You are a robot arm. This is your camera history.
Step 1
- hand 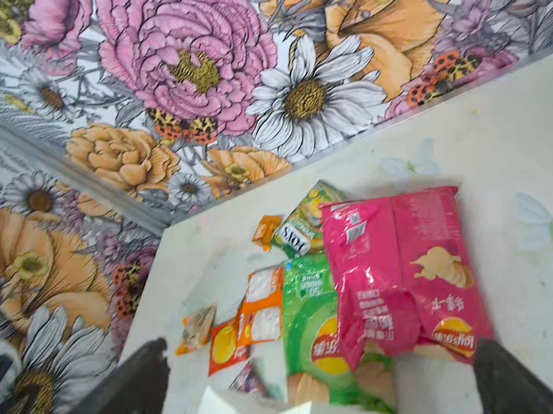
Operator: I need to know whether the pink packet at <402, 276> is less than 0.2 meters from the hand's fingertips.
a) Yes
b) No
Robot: b) No
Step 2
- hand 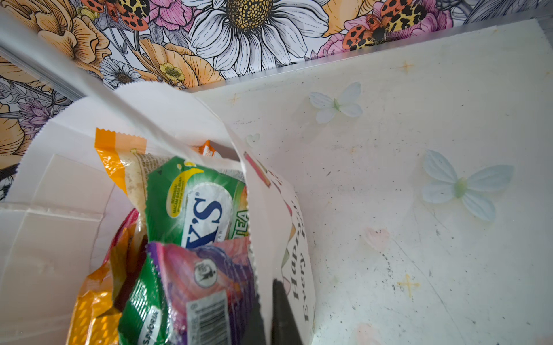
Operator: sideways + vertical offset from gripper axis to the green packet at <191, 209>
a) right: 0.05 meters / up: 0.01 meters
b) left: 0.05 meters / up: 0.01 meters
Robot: b) left: 0.05 meters / up: 0.01 meters
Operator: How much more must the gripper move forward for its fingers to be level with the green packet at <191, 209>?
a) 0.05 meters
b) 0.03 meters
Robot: a) 0.05 meters
